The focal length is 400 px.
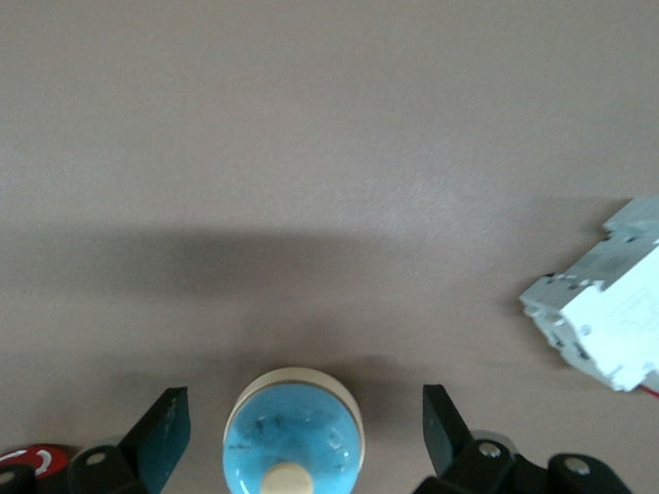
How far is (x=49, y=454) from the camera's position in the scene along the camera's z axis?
0.184 metres

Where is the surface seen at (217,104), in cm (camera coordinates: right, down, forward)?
(-5.2, -6.6, 18.2)

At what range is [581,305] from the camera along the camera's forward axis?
152 millimetres

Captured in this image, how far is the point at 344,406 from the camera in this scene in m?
0.174

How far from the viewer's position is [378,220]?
0.605 ft

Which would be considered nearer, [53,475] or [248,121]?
[53,475]

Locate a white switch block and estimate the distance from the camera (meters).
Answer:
[603, 313], 0.152 meters

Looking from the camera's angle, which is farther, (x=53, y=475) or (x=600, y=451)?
(x=600, y=451)

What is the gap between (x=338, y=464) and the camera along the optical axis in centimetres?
16.0

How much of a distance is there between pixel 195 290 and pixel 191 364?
35 millimetres

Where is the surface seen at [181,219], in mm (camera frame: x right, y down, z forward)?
(-69, -13, 184)

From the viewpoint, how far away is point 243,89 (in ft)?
0.595

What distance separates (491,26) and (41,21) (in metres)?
0.204

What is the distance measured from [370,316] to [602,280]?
3.81 inches

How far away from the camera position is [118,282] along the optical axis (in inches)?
7.27

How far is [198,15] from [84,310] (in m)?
0.146

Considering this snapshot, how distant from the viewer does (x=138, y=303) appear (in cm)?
18.5
